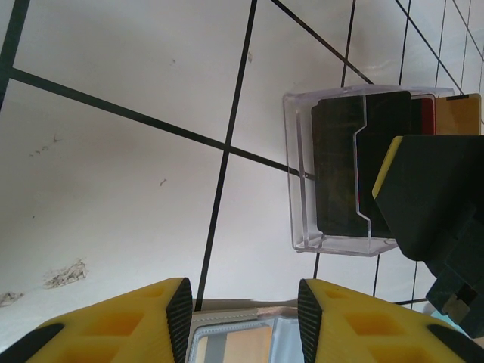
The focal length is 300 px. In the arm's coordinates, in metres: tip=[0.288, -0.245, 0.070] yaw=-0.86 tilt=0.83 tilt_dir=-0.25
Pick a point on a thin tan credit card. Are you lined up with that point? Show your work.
Thin tan credit card: at (457, 113)
Going straight down, the gripper lands at: (155, 253)
Gap right in the picture ~ 0.195 m
Gap up in the picture ~ 0.081 m
Picture right, in the arm's axes = (cos(yaw), sin(yaw)) = (cos(-0.86), sin(-0.86)) = (0.652, -0.758)
Picture up, in the arm's axes = (-sin(yaw), cos(yaw)) = (0.758, 0.652)
Move = gap right * picture right + gap up * picture up = 0.195 * (0.652, -0.758) + 0.081 * (0.758, 0.652) = (0.189, -0.095) m
Target = tip + move = (0.288, -0.245) + (0.189, -0.095) = (0.477, -0.340) m
Distance to move = sqrt(0.189**2 + (-0.095)**2) = 0.212 m
Lined up (within 0.02 m)? 0.212 >= 0.02, so no
